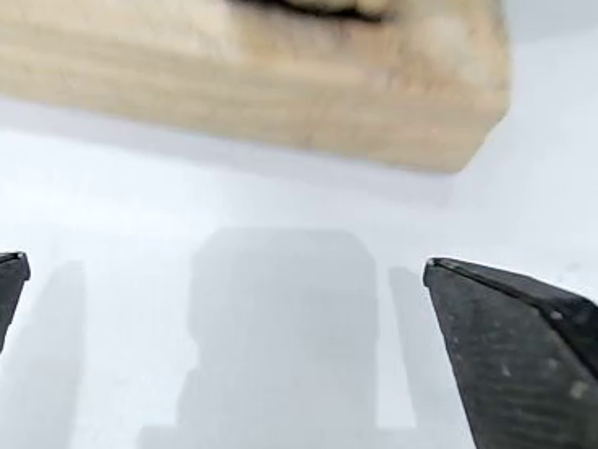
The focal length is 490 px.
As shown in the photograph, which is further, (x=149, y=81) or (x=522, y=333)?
(x=149, y=81)

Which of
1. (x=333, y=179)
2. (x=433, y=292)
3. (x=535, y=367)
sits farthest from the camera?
(x=333, y=179)

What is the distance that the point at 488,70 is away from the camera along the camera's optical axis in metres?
0.121

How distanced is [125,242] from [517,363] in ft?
0.288

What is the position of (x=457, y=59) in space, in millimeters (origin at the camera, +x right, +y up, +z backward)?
(36, 38, -121)

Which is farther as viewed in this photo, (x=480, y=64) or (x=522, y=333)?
(x=480, y=64)

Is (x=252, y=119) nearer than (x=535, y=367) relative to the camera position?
No

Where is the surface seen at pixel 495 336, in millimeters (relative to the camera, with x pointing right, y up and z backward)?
(30, -17, -79)

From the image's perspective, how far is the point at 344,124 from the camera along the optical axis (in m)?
0.127

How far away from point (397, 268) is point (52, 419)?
8.9 cm

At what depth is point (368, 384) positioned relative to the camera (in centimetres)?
11.4

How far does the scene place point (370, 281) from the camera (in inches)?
4.90

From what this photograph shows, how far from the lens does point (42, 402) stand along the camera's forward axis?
10.1 cm

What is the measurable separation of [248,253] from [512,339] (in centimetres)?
6.5

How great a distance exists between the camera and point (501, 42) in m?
0.126

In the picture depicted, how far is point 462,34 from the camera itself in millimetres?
124

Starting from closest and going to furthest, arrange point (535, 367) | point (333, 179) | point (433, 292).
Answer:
point (535, 367) < point (433, 292) < point (333, 179)

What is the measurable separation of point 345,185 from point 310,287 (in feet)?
0.100

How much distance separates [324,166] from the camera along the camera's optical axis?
135 millimetres

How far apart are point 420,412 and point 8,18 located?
0.129 m

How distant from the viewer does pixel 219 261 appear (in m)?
0.120

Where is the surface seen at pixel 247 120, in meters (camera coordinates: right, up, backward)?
(-0.014, 0.027, -0.128)

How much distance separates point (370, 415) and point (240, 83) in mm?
83
